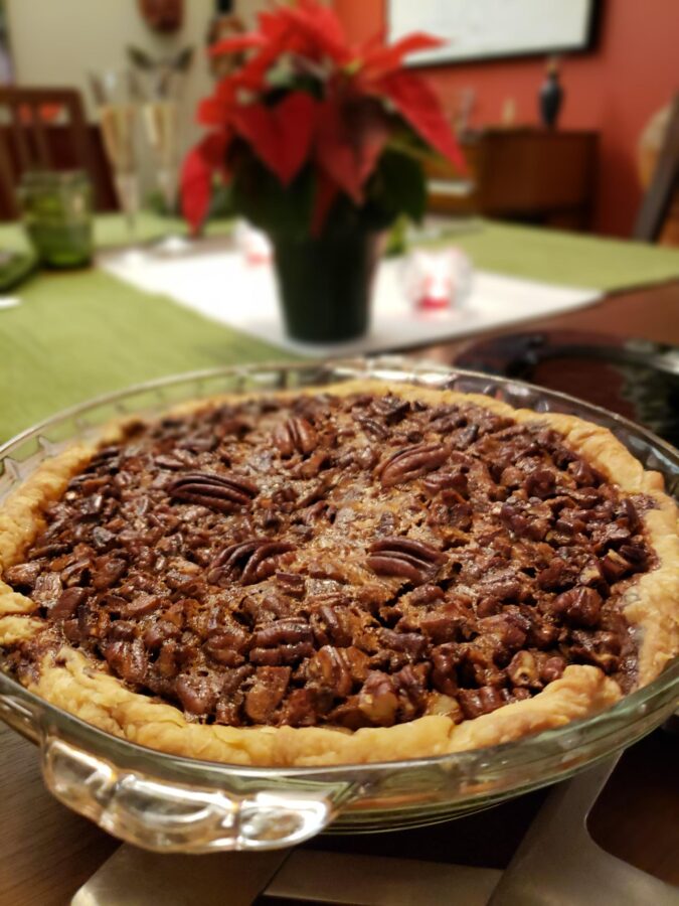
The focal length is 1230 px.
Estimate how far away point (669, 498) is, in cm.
83.8
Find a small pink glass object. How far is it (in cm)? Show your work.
Pixel: (437, 279)
Edges: (404, 285), (471, 272)
Size in pixels = √((471 − 404)² + (285 − 272)²) = 68 px
Real size ≈ 7.0 cm
Depth = focal length × real size / size in pixels = 1230 × 7.0 / 68 = 126.6 cm
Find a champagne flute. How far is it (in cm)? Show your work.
Pixel: (120, 137)
Edges: (112, 70), (132, 244)
Size in pixels = √((132 − 112)² + (244 − 70)²) = 175 px
Real size ≈ 21.2 cm
Depth = focal length × real size / size in pixels = 1230 × 21.2 / 175 = 149.0 cm
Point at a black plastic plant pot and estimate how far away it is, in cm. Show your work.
Pixel: (326, 285)
Edges: (316, 341), (335, 234)
Size in pixels = √((335 − 316)² + (341 − 234)²) = 109 px
Real size ≈ 10.5 cm
Depth = focal length × real size / size in pixels = 1230 × 10.5 / 109 = 118.5 cm
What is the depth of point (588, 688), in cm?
73.4
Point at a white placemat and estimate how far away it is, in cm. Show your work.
Pixel: (392, 311)
Edges: (103, 267), (589, 303)
Size in pixels = √((589 − 103)² + (303 − 267)²) = 487 px
Real size ≈ 52.6 cm
Depth = focal length × real size / size in pixels = 1230 × 52.6 / 487 = 132.9 cm
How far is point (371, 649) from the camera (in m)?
0.76
